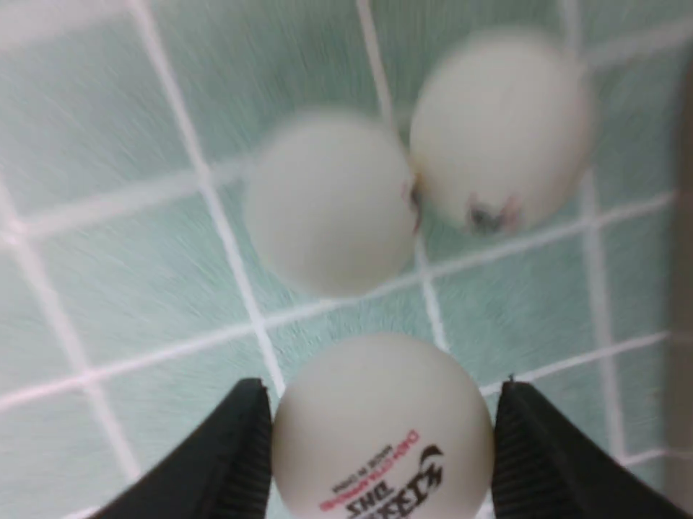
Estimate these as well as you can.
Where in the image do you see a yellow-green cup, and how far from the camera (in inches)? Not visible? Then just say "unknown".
unknown

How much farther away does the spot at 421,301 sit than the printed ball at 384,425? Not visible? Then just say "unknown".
About 3.1 inches.

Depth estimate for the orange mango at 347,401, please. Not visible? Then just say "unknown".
unknown

